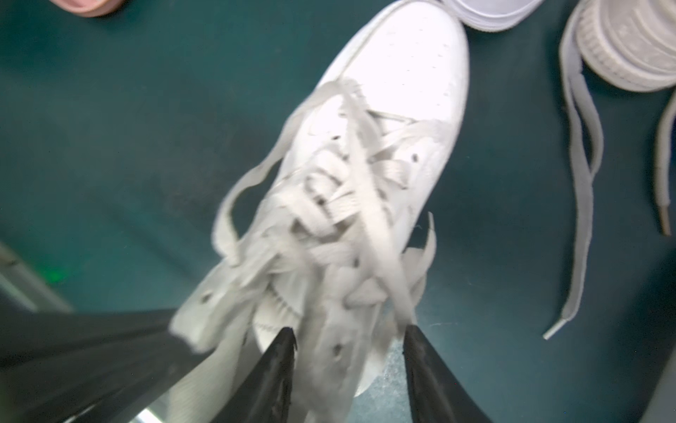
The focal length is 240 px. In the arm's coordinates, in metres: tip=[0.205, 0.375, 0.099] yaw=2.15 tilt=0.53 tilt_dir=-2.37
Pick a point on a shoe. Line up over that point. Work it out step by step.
Shoe: pixel (353, 119)
Spot straight below the gripper: (354, 287)
Error right in the image ~ 0.002 m
Error up in the image ~ 0.095 m
Image right, in the arm's axes = (cos(yaw), sin(yaw)) = (cos(2.15), sin(2.15)) = (-0.547, 0.837)
Image up, in the arm's axes = (-sin(yaw), cos(yaw)) = (-0.837, -0.547)
Move = error right * image right + error up * image up = 0.002 * (-0.547, 0.837) + 0.095 * (-0.837, -0.547) = (-0.081, -0.050) m
Target = tip + move = (0.205, 0.375) + (-0.081, -0.050) = (0.124, 0.325) m
Length of the move = sqrt((-0.081)**2 + (-0.050)**2) = 0.095 m
Lined up to begin with (within 0.02 m)? 0.095 >= 0.02, so no
